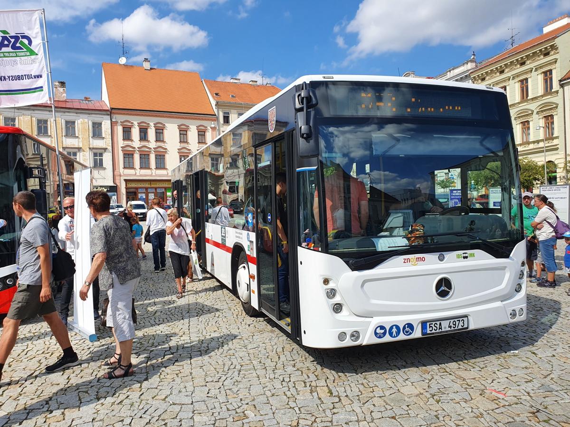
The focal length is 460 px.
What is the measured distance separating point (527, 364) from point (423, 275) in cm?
154

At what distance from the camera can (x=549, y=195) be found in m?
17.7

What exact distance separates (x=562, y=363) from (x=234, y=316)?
4.52 metres

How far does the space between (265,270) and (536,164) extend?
3875cm

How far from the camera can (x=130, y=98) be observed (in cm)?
5288

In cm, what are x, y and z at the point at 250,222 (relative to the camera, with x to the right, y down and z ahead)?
(-50, 14, 669)

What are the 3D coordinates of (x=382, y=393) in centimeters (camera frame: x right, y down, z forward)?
(92, 169, 436)

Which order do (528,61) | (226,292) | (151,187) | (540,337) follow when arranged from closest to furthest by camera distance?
(540,337)
(226,292)
(528,61)
(151,187)

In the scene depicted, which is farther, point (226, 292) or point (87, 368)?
point (226, 292)

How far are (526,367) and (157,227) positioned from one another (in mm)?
9403

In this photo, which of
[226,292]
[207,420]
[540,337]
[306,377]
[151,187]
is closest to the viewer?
[207,420]

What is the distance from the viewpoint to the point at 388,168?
4.78 m

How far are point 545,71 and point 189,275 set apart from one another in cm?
4004

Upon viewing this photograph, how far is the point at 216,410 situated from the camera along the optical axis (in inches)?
163

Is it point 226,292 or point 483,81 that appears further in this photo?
point 483,81

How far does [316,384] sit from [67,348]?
2893mm

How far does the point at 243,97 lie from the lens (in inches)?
2406

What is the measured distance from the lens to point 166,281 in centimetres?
1091

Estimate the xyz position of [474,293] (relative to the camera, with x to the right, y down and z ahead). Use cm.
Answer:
(204, 86, 497)

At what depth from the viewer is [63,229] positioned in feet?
24.9

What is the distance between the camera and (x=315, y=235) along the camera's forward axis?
4.64m

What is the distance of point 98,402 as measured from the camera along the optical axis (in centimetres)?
437
